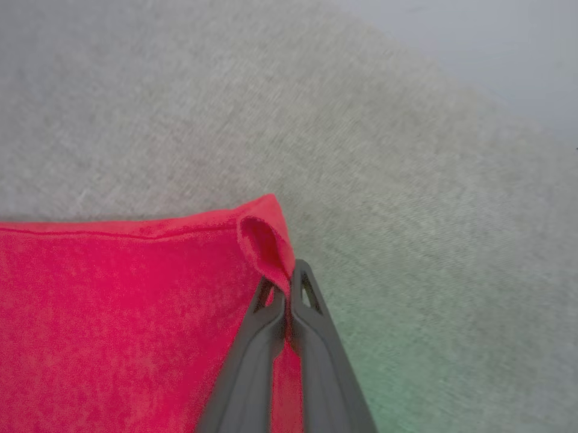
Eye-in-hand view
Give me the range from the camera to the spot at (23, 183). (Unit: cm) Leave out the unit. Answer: 13.1
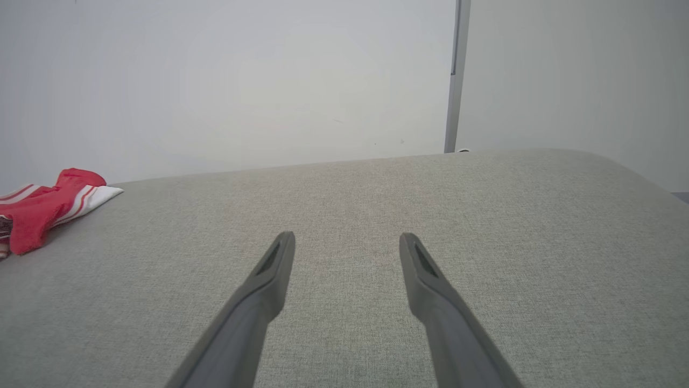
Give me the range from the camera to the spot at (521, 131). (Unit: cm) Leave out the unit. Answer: 64.4
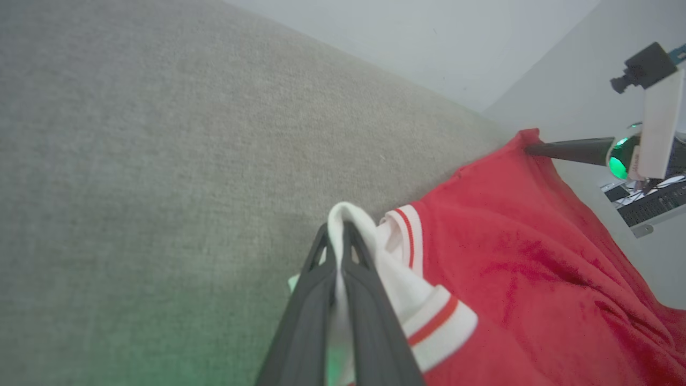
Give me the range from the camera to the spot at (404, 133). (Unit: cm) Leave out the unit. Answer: 22.6
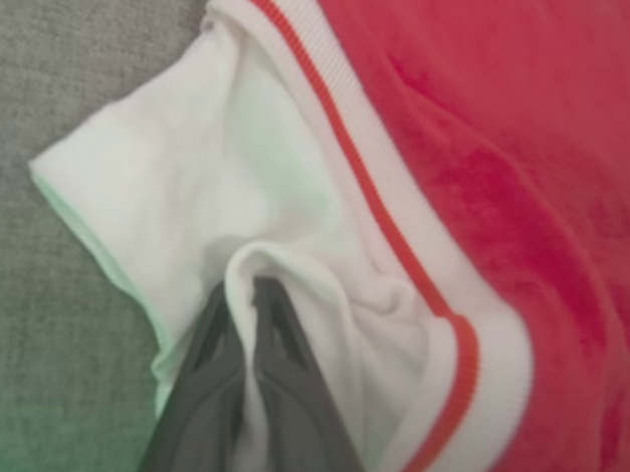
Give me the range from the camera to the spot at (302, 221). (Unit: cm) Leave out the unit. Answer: 10.0
